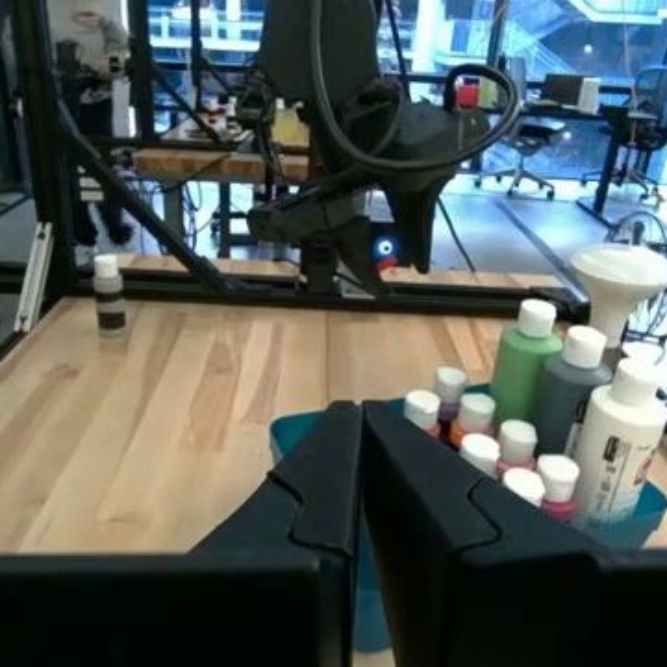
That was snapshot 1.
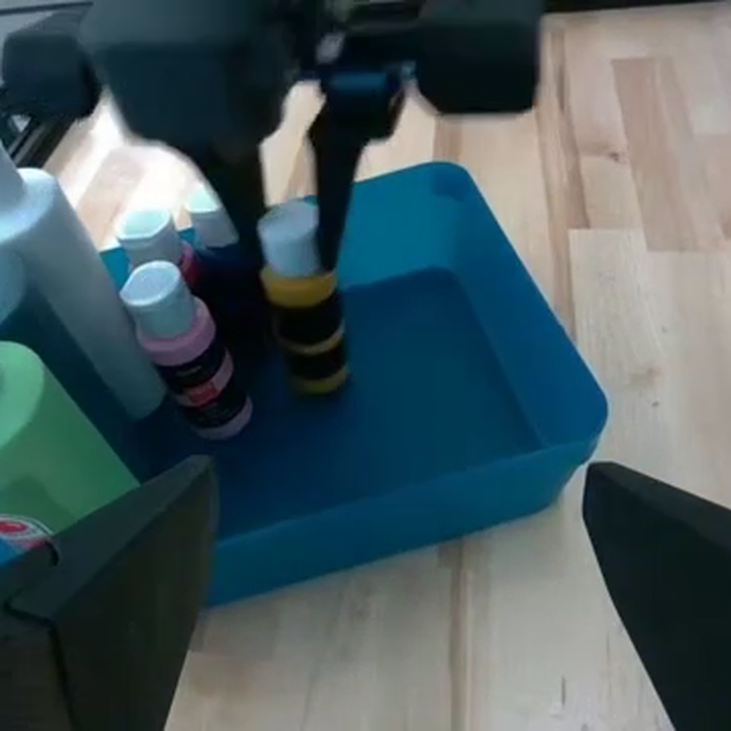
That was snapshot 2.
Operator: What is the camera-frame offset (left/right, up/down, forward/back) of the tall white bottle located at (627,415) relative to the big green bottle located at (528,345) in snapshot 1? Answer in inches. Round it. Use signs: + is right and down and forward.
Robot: (+1, +2, -3)
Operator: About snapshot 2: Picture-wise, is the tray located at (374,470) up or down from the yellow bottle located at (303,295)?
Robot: down
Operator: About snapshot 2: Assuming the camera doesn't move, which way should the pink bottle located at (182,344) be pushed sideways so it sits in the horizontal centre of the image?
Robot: right
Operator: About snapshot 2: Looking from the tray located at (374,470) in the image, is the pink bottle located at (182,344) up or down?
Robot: up
